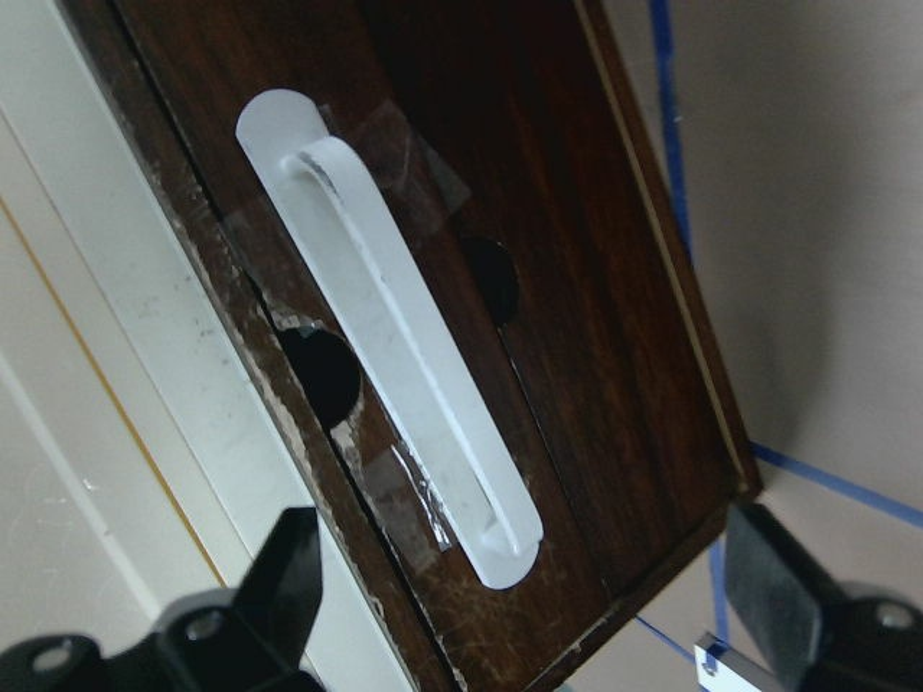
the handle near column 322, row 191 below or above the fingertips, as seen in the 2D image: above
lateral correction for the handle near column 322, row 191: 64 millimetres left
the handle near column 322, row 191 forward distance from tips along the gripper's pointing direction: 81 millimetres
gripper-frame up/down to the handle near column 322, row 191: 74 millimetres up
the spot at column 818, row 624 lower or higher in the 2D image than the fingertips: lower
